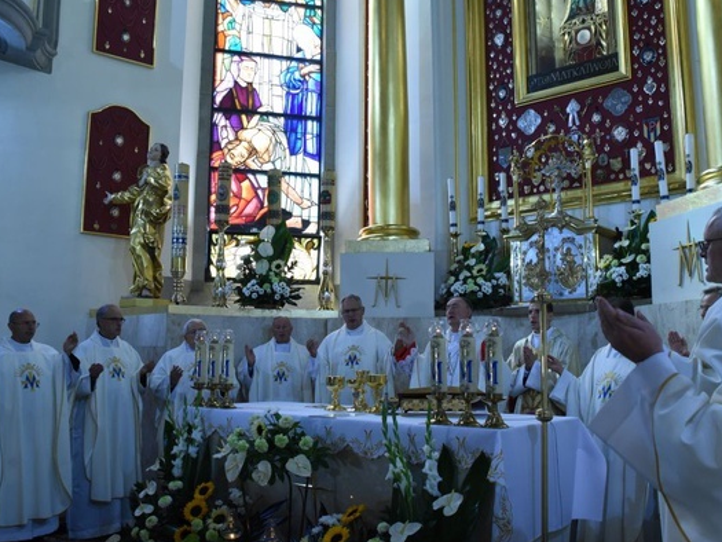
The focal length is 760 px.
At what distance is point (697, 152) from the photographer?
854 centimetres

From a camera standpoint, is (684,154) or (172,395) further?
(684,154)

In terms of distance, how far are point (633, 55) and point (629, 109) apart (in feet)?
2.16

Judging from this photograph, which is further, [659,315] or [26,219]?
[26,219]

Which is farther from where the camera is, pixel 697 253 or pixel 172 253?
pixel 172 253

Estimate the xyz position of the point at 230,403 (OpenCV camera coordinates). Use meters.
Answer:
(-0.91, 0.93, 5.34)

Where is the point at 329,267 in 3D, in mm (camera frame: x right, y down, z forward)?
(-387, -42, 9373)

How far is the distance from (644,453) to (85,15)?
32.1 feet

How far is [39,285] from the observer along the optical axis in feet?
29.5

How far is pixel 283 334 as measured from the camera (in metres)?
7.17

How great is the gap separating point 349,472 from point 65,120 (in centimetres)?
694

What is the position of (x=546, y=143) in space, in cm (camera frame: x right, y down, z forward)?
(210, -144, 861)

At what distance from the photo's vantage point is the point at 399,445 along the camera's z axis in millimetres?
3713

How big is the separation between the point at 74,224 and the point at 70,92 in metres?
1.68

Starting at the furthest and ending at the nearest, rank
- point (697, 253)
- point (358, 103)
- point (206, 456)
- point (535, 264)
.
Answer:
point (358, 103) > point (535, 264) > point (697, 253) > point (206, 456)

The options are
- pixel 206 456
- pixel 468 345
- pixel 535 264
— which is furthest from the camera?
pixel 535 264

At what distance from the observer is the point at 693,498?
1785mm

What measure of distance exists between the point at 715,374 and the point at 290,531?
2811 millimetres

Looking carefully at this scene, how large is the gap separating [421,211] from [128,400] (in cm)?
513

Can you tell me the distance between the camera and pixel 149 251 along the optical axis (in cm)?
885

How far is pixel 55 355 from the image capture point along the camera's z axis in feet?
20.3

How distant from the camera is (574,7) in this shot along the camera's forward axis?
9.79 meters

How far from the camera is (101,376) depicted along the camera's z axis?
6.50m
